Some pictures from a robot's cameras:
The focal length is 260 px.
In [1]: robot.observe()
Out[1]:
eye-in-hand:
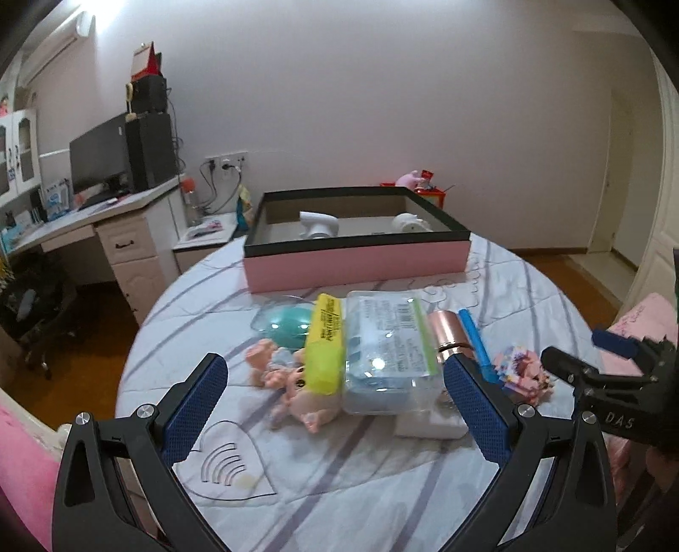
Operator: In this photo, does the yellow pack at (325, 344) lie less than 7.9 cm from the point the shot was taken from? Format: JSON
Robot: {"result": false}
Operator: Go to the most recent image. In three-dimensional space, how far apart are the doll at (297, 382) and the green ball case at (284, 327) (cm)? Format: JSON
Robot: {"result_cm": 5.4}
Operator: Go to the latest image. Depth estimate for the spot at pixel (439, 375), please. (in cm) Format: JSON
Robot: {"result_cm": 13.5}
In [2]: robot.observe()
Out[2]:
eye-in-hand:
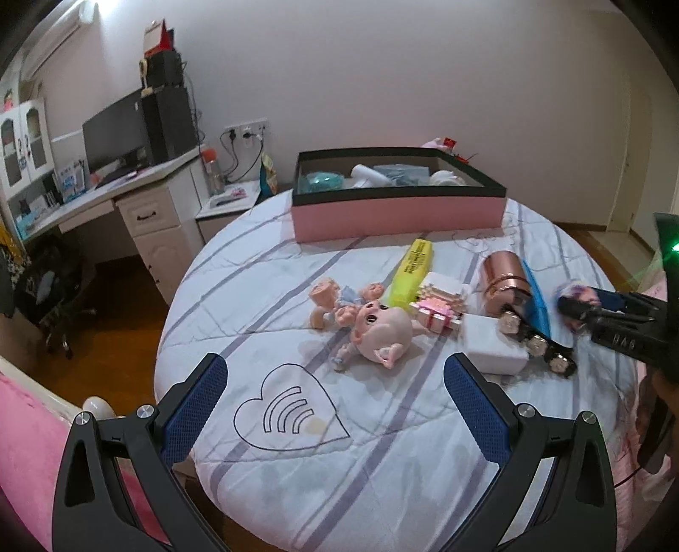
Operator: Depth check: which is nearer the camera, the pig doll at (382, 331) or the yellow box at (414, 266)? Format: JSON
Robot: {"result": "pig doll"}
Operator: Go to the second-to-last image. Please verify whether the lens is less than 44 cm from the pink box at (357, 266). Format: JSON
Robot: {"result": true}
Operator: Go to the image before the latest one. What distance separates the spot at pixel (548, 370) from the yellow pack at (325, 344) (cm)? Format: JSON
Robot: {"result_cm": 16.3}
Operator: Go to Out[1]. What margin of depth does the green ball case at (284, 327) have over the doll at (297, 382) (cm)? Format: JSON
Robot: {"result_cm": 4.3}
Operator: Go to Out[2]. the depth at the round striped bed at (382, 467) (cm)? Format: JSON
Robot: {"result_cm": 11.3}
